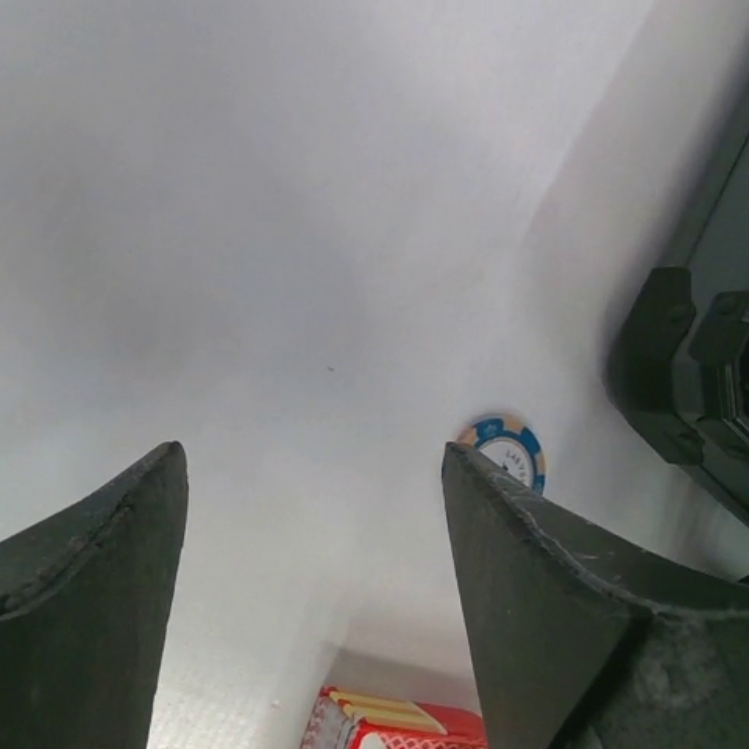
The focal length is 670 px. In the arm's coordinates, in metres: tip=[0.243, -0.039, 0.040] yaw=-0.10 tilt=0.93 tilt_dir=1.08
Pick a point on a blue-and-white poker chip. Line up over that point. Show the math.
Blue-and-white poker chip: at (500, 436)
Where the gripper would land: (258, 438)
Error right in the picture ~ 0.082 m
Error up in the picture ~ -0.005 m
Picture right, in the arm's axes = (cos(yaw), sin(yaw)) = (cos(-0.10), sin(-0.10)) = (0.995, -0.100)
Picture up, in the arm's axes = (-sin(yaw), cos(yaw)) = (0.100, 0.995)
Move = error right * picture right + error up * picture up = 0.082 * (0.995, -0.100) + (-0.005) * (0.100, 0.995) = (0.081, -0.013) m
New position = tip + move = (0.243, -0.039) + (0.081, -0.013) = (0.324, -0.052) m
Distance to move = sqrt(0.081**2 + (-0.013)**2) = 0.082 m
Lined up before the move (within 0.02 m)? 0.082 >= 0.02, so no
